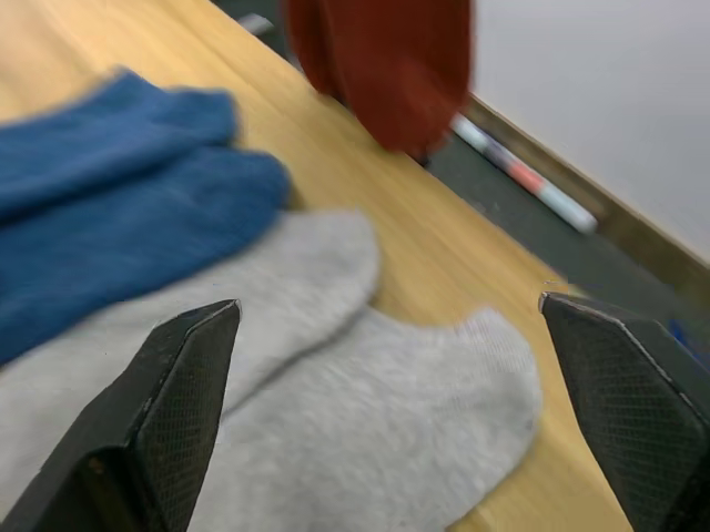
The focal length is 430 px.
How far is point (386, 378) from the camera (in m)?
0.172
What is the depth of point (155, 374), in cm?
6.7
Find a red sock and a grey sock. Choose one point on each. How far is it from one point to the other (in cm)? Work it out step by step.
Red sock: at (383, 61), depth ≈ 23.7 cm
Grey sock: at (377, 433), depth ≈ 16.1 cm
Difference in the image plane ≈ 17.5 cm
Depth difference = 23.7 - 16.1 = 7.6 cm
Distance = √(difference in the image plane² + depth difference²) = √(17.5² + 7.6²) = 19.1 cm
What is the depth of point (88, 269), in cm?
18.9
